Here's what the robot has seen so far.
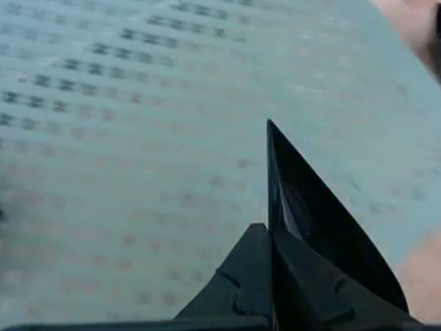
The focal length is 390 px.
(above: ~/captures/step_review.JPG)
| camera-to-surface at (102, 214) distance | 17.4 centimeters |
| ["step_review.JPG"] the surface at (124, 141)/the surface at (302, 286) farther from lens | the surface at (124, 141) |
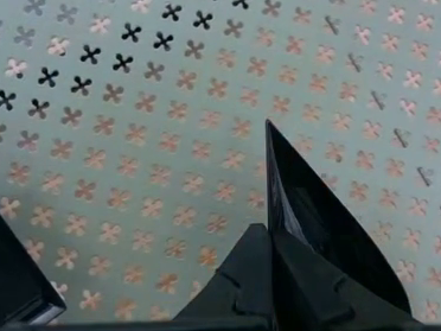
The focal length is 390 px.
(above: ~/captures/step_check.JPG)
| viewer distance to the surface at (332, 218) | 11.6 centimeters |
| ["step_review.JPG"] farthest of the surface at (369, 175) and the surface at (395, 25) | the surface at (395, 25) |
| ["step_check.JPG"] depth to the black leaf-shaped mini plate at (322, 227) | 11.4 centimeters |
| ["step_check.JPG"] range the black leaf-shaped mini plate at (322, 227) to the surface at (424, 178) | 4.8 centimeters |
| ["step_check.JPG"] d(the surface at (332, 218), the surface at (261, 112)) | 4.4 centimeters |
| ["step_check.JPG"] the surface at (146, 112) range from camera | 13.2 centimeters |
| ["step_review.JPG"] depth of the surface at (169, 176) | 18.1 centimeters |
